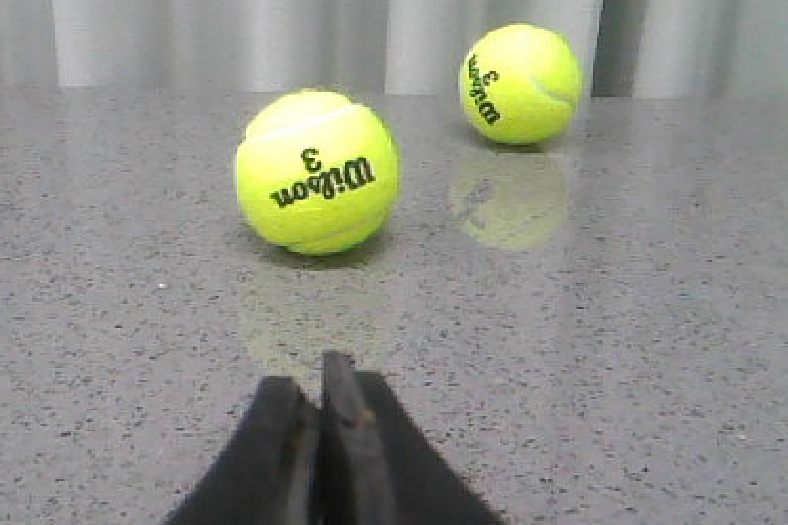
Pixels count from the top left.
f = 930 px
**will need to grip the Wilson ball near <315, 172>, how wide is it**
6.8 centimetres.

